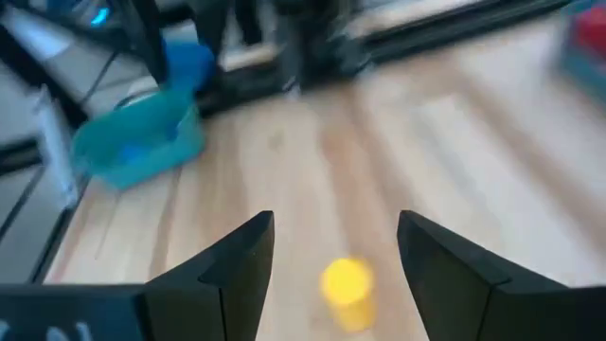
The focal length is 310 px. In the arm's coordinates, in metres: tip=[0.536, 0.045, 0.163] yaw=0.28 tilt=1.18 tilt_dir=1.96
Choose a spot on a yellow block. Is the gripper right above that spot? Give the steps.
Yellow block: pixel (346, 282)
Going straight down, the gripper lands: below the picture
Offset right in the picture: about -0.010 m
Offset up in the picture: about 0.028 m
Picture right, in the arm's axes = (cos(yaw), sin(yaw)) = (cos(0.28), sin(0.28)) = (0.961, 0.276)
Picture up, in the arm's axes = (-sin(yaw), cos(yaw)) = (-0.276, 0.961)
Move = offset right * picture right + offset up * picture up = -0.010 * (0.961, 0.276) + 0.028 * (-0.276, 0.961) = (-0.017, 0.024) m
Target = tip + move = (0.536, 0.045) + (-0.017, 0.024) = (0.519, 0.069) m
Distance to move = sqrt((-0.017)^2 + 0.024^2) = 0.029 m
Lined up (within 0.02 m)? 0.029 >= 0.02, so no
